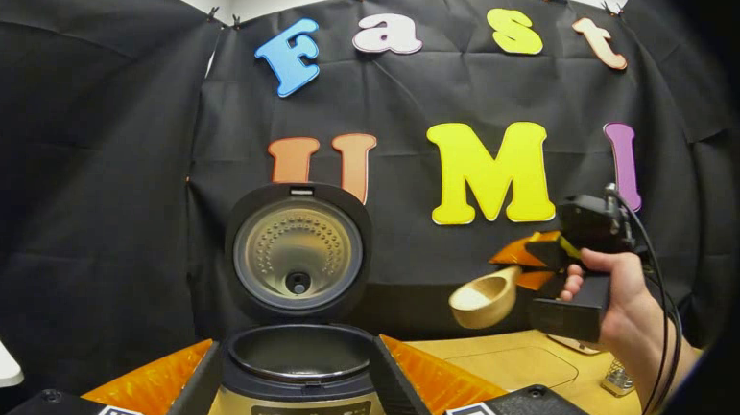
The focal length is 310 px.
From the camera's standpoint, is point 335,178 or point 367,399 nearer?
point 367,399

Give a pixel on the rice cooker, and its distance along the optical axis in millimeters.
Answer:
[300,384], 249 millimeters

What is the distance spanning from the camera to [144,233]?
68.1cm

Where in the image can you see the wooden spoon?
(488, 297)

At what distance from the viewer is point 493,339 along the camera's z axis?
2.235ft

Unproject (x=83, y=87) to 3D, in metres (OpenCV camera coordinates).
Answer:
(-0.751, -0.402, 0.490)

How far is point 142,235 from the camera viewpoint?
67.5cm

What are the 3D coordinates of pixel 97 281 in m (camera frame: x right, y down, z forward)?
(-0.703, 0.224, 0.537)

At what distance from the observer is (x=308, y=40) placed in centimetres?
91.3

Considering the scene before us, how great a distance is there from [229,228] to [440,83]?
72.1 centimetres

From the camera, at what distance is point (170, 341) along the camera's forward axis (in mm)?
681

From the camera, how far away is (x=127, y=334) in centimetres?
57.6

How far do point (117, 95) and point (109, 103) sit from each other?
43 mm

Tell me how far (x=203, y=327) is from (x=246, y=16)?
1464 millimetres

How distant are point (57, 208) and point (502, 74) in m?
1.294

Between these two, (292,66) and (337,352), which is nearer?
(337,352)

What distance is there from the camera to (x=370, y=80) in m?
0.858

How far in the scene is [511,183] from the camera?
2.354 ft

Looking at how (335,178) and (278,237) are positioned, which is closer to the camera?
(278,237)
